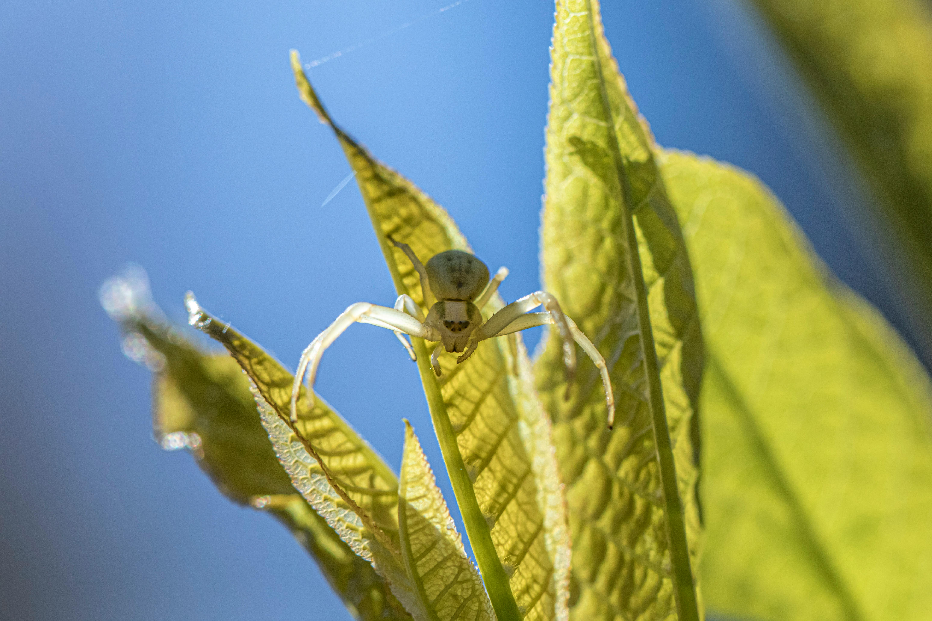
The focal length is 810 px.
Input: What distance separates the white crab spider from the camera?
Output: approx. 4.6 cm
